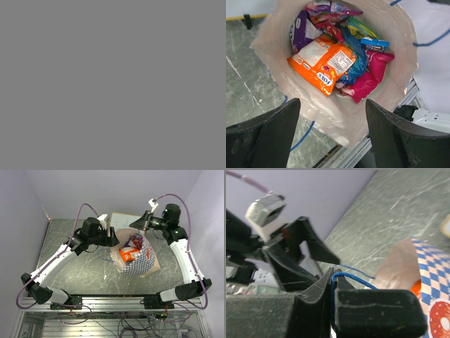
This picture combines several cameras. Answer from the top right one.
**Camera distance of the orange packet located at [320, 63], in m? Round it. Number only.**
0.35

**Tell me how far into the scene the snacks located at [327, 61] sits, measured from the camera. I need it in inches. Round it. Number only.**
14

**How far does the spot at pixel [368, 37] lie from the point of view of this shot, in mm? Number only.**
379

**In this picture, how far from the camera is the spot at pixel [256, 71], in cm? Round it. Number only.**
39

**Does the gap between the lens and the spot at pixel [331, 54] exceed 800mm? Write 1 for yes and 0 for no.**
0

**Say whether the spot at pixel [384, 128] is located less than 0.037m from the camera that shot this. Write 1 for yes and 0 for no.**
0

